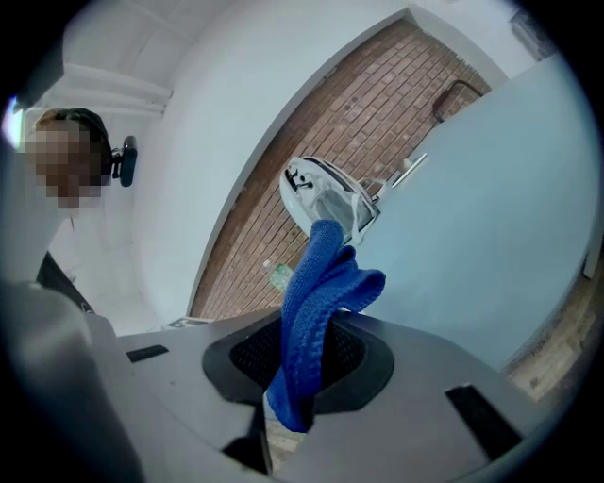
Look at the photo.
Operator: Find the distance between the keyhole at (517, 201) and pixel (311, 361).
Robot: I don't see the keyhole anywhere in the frame.
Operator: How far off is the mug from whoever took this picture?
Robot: I don't see any mug in this image.
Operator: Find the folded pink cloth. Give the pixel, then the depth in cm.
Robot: I'd need a view that shows the folded pink cloth, and this one doesn't.
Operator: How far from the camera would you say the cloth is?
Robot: The cloth sits about 8.1 cm away.
